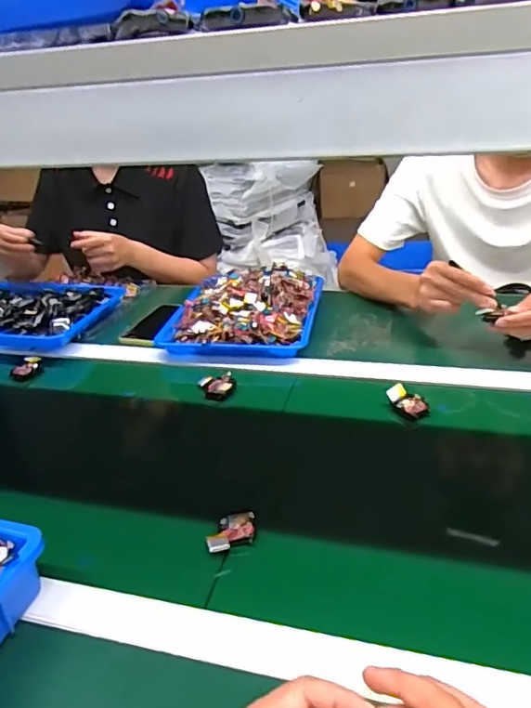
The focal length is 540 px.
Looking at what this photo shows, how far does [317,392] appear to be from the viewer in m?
0.726

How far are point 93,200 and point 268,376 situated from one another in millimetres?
647

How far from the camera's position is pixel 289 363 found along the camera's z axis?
0.799 metres

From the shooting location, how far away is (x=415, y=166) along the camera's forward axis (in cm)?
99.1

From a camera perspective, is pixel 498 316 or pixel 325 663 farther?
pixel 498 316

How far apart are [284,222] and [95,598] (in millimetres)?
1340

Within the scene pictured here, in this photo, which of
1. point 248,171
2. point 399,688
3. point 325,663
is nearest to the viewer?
point 399,688

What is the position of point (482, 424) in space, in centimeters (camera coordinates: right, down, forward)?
(33.5, 10.8, 82.8)

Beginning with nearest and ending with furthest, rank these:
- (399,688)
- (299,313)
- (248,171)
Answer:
(399,688)
(299,313)
(248,171)

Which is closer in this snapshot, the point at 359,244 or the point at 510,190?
the point at 510,190

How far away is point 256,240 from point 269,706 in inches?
54.95

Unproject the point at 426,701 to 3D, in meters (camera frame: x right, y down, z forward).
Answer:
(0.091, 0.196, 0.302)

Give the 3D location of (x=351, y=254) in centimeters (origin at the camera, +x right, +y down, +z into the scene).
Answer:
(16.3, -18.9, 101.8)

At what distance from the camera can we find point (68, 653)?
422 millimetres

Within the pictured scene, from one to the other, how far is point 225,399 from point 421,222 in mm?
556

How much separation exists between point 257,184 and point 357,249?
64.6 cm

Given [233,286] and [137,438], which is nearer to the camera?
[233,286]

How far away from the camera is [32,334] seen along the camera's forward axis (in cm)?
90.1

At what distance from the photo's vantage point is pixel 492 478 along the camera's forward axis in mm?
1047

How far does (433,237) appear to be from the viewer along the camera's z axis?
3.378 ft

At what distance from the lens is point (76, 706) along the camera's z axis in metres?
0.390

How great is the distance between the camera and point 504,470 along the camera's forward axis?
1.042 metres

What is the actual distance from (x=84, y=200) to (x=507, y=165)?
32.94 inches
